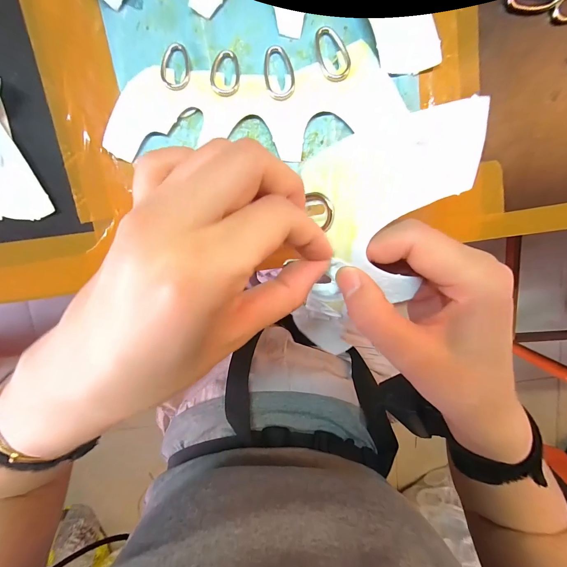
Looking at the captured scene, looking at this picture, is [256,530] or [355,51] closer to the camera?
[256,530]

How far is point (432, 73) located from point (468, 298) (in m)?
0.167

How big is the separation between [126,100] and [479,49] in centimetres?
24.0

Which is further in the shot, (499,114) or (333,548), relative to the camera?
(499,114)

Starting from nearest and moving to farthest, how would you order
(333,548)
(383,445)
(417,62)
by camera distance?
(333,548), (417,62), (383,445)

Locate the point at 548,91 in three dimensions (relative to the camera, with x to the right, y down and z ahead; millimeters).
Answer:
(184, -133, 202)

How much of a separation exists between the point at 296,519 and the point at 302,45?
1.010ft

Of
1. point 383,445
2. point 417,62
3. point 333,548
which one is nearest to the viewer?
point 333,548

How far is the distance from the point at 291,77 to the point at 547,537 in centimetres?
38.4

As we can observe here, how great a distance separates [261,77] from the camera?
7.78 inches

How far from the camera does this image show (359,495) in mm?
205

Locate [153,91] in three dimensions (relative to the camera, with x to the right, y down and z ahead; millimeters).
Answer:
(-88, -130, 197)

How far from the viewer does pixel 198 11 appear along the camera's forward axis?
0.622ft

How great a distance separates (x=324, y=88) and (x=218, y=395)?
0.313m

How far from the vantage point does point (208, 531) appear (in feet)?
0.559

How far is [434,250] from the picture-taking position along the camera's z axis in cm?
12.4

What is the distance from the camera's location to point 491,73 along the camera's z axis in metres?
0.197

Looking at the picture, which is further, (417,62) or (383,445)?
(383,445)

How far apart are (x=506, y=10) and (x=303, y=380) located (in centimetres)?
35.5

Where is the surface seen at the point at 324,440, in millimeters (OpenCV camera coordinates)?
(44, 172, 319)

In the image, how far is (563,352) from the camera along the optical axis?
99.3cm

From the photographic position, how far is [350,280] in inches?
5.55

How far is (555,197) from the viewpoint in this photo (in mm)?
217
